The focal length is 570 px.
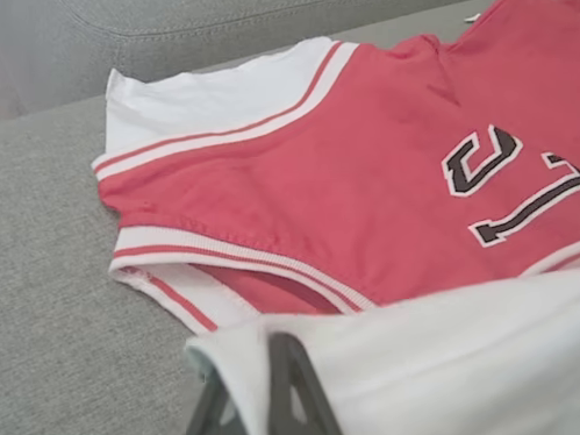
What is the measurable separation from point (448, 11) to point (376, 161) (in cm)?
25.1

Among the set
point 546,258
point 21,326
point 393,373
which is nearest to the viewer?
point 393,373

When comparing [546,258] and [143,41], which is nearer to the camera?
[546,258]

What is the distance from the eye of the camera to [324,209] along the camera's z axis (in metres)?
0.24

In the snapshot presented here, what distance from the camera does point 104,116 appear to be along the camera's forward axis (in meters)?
0.32

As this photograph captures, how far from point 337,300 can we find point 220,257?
0.04 meters

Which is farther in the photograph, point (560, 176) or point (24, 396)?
point (560, 176)

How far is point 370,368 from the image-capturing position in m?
0.11

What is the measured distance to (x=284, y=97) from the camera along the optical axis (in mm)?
311

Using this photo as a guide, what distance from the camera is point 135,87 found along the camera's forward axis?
1.142 ft

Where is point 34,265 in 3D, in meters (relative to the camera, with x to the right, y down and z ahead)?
(-0.100, 0.019, 0.217)

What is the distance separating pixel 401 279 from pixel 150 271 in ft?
0.30

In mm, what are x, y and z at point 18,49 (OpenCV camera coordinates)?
(-314, -193, 669)

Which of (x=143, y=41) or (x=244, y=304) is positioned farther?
(x=143, y=41)

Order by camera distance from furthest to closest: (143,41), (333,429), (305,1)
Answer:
1. (305,1)
2. (143,41)
3. (333,429)

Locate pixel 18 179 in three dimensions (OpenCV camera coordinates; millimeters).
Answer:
(-128, -18, 265)

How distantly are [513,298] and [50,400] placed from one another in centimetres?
13.9

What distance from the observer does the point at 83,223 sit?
0.24 metres

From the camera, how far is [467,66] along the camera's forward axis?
1.133ft

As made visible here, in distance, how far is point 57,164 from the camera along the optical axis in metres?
0.28

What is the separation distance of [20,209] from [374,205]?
0.15 metres

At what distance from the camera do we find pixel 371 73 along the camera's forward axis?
29.7cm

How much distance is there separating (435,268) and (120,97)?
0.711ft
